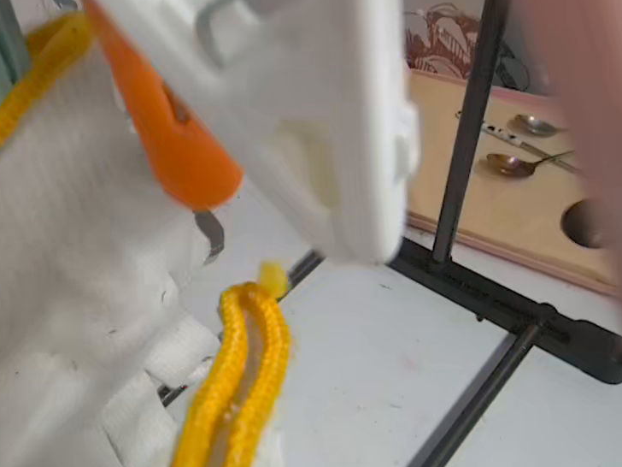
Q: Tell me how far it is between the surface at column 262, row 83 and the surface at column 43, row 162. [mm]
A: ~74 mm
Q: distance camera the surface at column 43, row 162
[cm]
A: ~11.9 cm
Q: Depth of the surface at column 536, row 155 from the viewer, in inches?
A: ~27.8 in
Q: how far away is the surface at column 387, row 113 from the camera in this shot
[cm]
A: ~6.9 cm
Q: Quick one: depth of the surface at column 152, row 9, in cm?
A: ~6.4 cm
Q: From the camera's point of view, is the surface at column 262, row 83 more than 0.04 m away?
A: Yep
